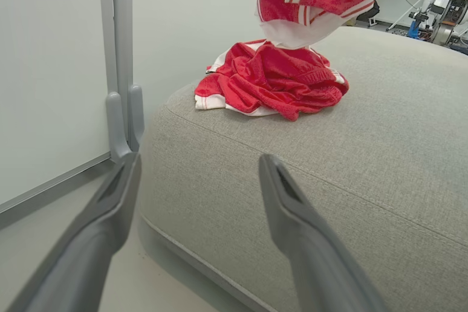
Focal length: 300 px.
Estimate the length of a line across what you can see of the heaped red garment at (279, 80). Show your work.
Physical size ~ 20.0 cm
Opposite edges: (213, 72), (347, 89)
Apparent size = sqrt((347 - 213)**2 + (89 - 72)**2) = 135 px
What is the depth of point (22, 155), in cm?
58.2
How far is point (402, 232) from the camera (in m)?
0.29
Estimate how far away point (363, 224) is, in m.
0.31
